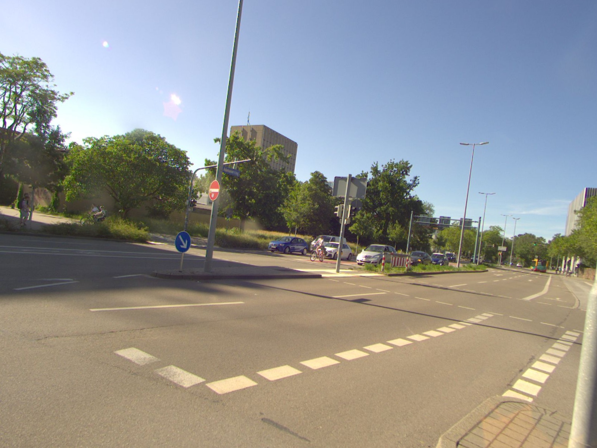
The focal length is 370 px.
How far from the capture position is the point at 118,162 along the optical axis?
98.4 ft

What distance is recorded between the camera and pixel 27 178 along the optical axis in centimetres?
1839

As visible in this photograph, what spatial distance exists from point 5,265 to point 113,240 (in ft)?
43.5

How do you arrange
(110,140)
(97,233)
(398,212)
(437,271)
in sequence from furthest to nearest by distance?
(398,212), (110,140), (437,271), (97,233)

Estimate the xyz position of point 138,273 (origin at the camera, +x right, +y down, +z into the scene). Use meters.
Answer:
(-4.48, 1.33, 10.25)

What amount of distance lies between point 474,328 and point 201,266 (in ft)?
32.0

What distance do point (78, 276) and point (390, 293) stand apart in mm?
9182

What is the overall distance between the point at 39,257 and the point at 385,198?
221 ft

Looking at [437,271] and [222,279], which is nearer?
[222,279]

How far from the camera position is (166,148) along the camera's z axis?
29945mm

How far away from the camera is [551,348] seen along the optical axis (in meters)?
7.02

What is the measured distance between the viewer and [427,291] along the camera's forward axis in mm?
14196

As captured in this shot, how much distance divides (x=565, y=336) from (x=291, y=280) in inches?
296

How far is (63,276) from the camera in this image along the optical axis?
8388 millimetres

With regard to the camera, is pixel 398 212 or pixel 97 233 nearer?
pixel 97 233

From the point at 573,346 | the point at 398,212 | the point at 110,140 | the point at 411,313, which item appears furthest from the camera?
the point at 398,212

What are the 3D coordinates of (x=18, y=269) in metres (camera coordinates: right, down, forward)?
(-6.57, 1.02, 8.54)

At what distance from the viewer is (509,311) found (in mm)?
11365

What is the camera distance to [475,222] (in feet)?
197

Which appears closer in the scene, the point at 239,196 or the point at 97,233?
the point at 97,233

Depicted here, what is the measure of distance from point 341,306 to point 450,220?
191 feet

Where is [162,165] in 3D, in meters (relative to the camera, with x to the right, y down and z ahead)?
(-12.44, -5.10, 33.61)

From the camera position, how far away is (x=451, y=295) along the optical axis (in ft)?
46.2
